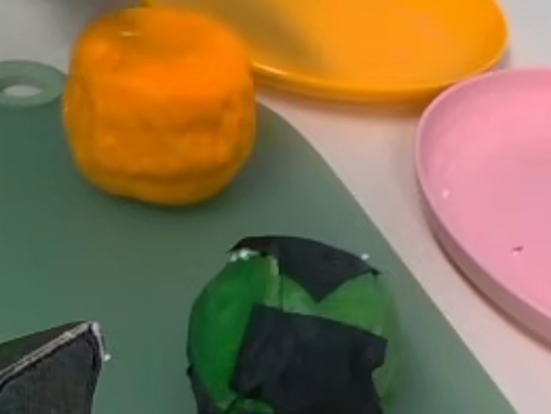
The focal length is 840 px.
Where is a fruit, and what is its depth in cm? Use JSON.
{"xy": [159, 104], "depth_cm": 27.3}
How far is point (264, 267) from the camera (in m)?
0.222
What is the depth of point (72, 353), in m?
0.091
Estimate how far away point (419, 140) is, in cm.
34.7
